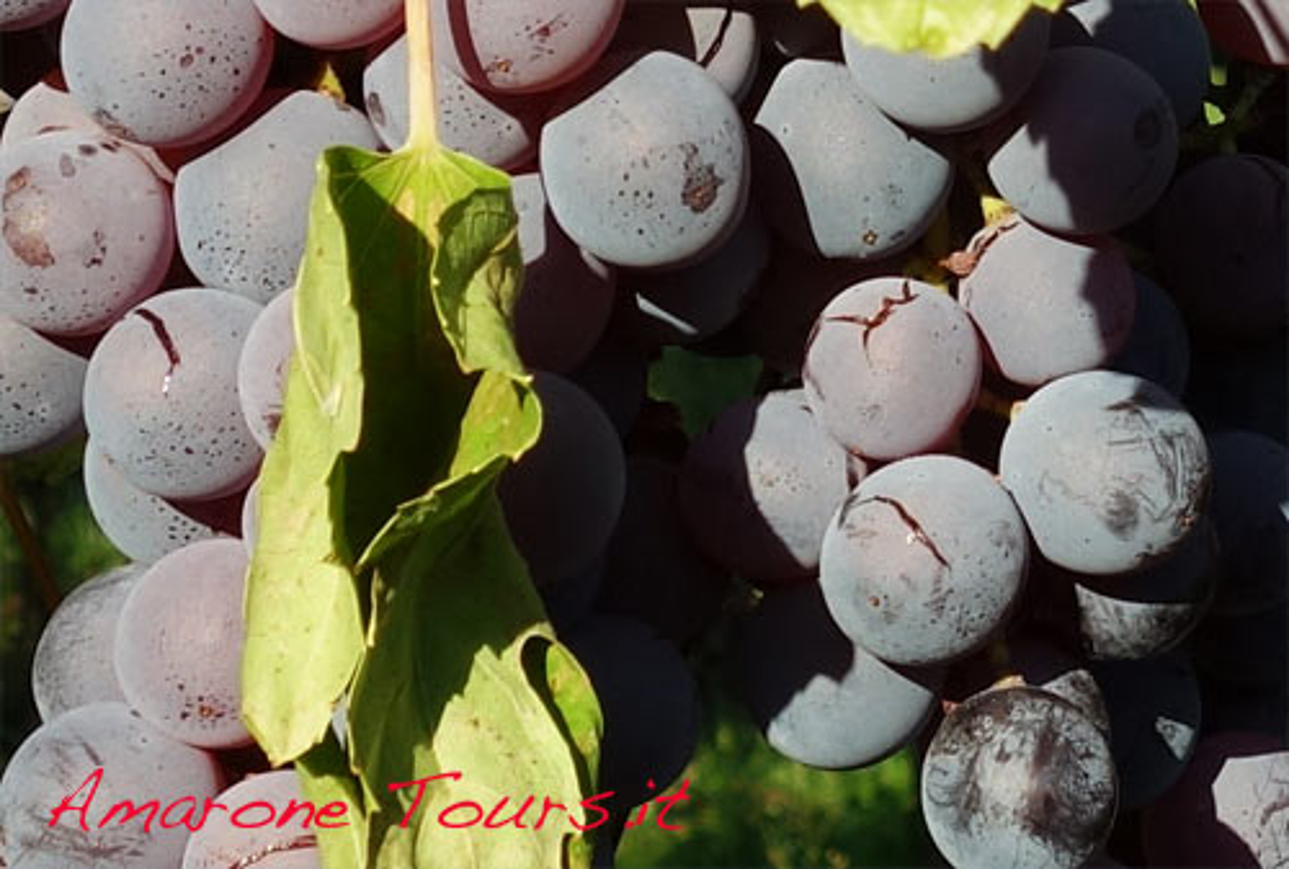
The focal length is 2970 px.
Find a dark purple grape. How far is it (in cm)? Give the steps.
Position in the image: (648, 166)
Edges: (578, 243), (720, 88)
Apparent size = sqrt((720 - 578)^2 + (243 - 88)^2) = 210 px
Physical size: about 1.7 cm
Depth = focal length * physical size / apparent size = 2970 * 1.7 / 210 = 24.0 cm
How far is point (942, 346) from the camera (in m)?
0.25
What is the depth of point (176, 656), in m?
0.25
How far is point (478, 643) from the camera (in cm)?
23.0
